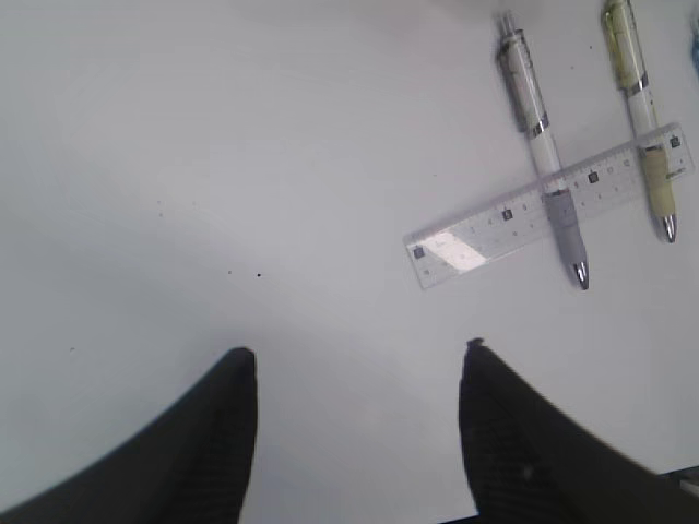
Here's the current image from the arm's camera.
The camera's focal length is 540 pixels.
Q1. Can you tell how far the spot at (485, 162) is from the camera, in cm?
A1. 25.8 centimeters

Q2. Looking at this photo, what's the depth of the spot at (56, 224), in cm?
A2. 20.9 centimeters

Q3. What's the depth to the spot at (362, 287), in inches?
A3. 9.5 inches

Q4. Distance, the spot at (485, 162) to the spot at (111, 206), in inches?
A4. 6.6 inches

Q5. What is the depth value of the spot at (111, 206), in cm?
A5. 21.4 centimeters

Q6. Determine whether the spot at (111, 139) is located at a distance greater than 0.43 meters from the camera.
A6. no

